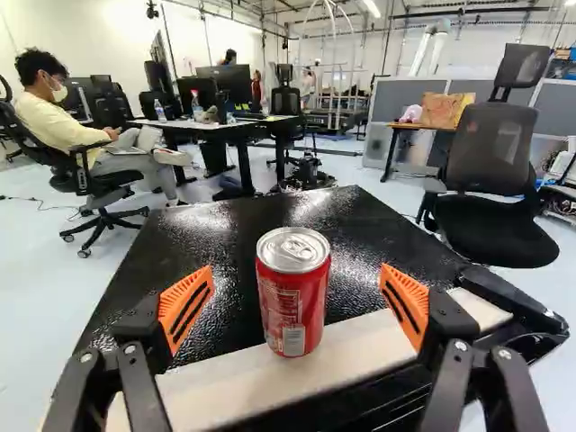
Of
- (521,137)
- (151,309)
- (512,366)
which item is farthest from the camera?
(521,137)

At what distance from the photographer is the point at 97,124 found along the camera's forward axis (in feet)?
7.530

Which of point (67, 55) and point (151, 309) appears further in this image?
point (67, 55)

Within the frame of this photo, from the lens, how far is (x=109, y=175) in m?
1.416

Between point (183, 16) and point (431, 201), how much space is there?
22.456 feet

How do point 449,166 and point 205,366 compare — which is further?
point 449,166

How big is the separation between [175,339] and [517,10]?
7.930 metres

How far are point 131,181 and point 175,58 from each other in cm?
534.4

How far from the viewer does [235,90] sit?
193.7 centimetres

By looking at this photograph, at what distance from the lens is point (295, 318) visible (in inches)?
6.18

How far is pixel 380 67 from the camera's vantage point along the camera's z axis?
5.880 m

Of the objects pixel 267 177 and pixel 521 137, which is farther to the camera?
pixel 267 177

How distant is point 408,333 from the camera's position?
0.450ft

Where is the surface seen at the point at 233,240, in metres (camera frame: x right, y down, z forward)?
(-0.098, 0.024, 0.331)

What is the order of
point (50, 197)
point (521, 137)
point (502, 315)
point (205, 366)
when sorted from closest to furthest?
point (205, 366)
point (502, 315)
point (521, 137)
point (50, 197)

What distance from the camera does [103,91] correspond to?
88.41 inches

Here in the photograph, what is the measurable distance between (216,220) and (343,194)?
0.914 ft

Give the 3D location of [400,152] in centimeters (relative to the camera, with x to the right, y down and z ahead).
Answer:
(149.6, -104.7, 308.4)

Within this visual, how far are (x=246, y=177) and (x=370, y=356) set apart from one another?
7.114 ft

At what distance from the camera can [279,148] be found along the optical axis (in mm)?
2462

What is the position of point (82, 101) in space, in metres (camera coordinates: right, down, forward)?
(-2.416, -1.397, 2.331)

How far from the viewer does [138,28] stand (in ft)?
14.572

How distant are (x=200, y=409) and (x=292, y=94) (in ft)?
9.191
